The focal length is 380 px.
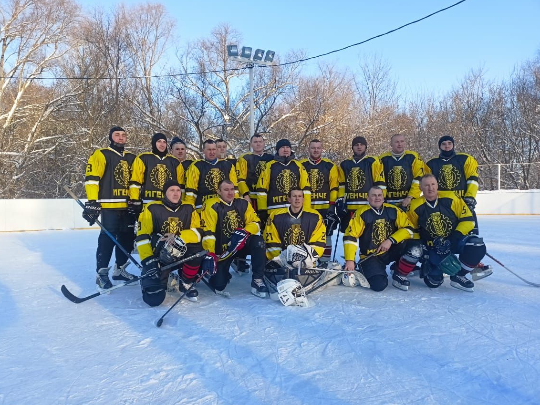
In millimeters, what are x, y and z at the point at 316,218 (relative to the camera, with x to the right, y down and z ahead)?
(400, 137, 3314)

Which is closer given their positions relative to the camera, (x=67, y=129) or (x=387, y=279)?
(x=387, y=279)

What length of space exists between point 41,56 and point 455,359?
16.4 meters

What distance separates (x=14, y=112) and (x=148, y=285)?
44.9ft

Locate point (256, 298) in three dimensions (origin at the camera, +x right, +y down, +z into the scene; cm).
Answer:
(-11, 77, 307)

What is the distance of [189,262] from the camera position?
2.97 metres

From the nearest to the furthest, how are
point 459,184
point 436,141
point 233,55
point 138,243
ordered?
point 138,243 < point 459,184 < point 233,55 < point 436,141

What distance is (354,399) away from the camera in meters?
1.55

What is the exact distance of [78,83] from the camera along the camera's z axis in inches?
568

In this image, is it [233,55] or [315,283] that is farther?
[233,55]

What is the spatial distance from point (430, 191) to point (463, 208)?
1.05 feet

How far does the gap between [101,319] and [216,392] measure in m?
1.35

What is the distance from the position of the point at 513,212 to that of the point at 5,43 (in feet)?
57.0

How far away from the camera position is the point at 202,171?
12.6ft

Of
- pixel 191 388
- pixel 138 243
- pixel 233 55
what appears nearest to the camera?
pixel 191 388

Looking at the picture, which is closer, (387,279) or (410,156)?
(387,279)

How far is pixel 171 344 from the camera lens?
7.06ft

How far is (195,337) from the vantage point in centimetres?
225

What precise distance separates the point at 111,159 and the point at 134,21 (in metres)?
15.6

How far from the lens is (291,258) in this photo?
302 cm

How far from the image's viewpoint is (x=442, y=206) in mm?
3260

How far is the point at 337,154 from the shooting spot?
16.4 m

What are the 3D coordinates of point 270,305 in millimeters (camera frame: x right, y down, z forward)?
(6, 774, 2884)
